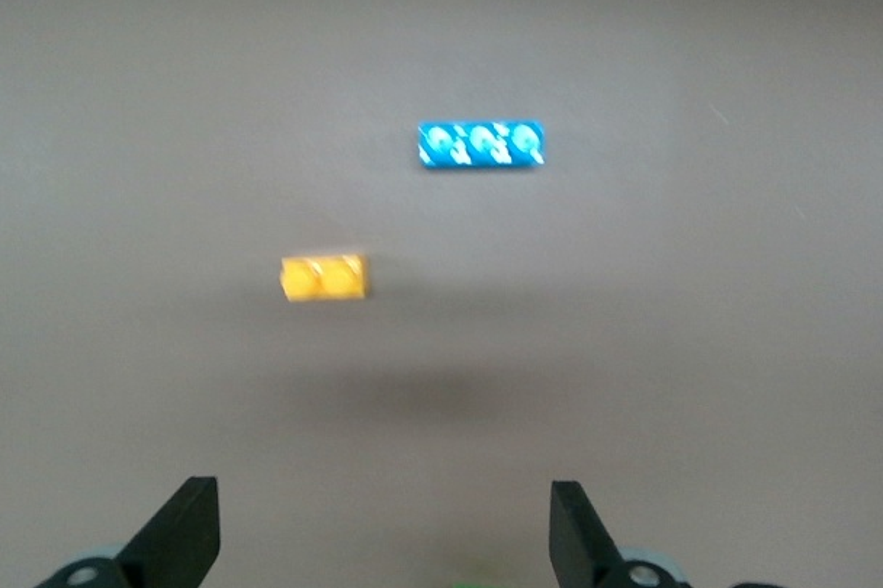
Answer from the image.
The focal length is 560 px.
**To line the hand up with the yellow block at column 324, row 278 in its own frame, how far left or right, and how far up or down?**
67 mm to the left; 39 mm up

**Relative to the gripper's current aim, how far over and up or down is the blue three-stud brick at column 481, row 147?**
54 mm to the right; 138 mm up

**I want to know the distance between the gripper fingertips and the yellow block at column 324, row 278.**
291 mm

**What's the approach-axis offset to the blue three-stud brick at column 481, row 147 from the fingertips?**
272 mm

